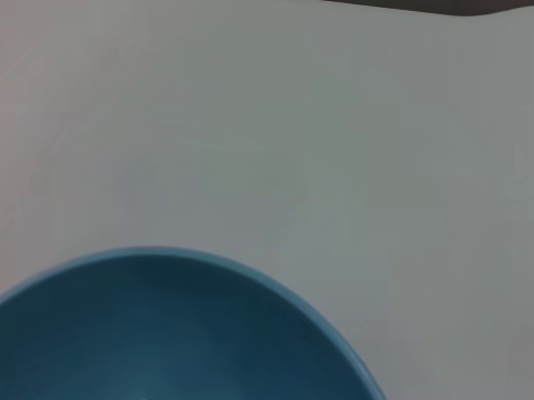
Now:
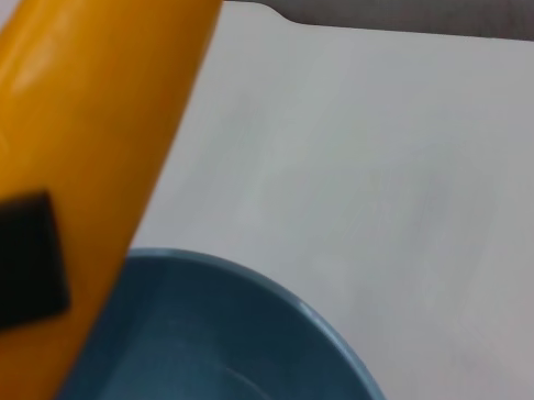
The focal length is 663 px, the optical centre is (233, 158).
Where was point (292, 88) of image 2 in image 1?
[60, 27]
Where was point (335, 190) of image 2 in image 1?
[85, 117]
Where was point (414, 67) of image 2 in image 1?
[173, 12]
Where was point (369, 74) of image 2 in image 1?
[133, 16]
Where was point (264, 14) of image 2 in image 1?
out of view
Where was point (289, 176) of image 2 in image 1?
[44, 105]
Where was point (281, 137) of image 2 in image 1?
[43, 71]
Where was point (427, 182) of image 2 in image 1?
[167, 110]
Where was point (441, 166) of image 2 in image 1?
[180, 96]
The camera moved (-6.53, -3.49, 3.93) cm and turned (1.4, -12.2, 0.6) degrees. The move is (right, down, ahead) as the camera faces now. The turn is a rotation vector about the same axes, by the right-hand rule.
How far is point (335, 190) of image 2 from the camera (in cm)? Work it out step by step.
Same point in image 1: (85, 117)
Lens distortion: small
With the camera's turn undone = (85, 117) rotated by (-1.4, 12.2, -0.6) degrees = (228, 135)
Disparity in x = 228 - 335 = -107 px
Pixels from centre = 228 - 233 = -5 px
Depth = (focal length * move right - pixels from centre * move ahead) / disparity = (663 * (-6.53) - (-5) * 3.93) / (-107) = (-4329.39 - (-19.65)) / (-107) = -4309.74 / (-107) = 40.3 cm
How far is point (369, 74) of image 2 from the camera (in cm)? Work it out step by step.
Same point in image 1: (133, 16)
Lens distortion: small
With the camera's turn undone = (133, 16) rotated by (-1.4, 12.2, -0.6) degrees = (274, 34)
Disparity in x = 274 - 369 = -95 px
Pixels from centre = 274 - 233 = 41 px
Depth = (focal length * move right - pixels from centre * move ahead) / disparity = (663 * (-6.53) - 41 * 3.93) / (-95) = (-4329.39 - 161.13) / (-95) = -4490.52 / (-95) = 47.3 cm
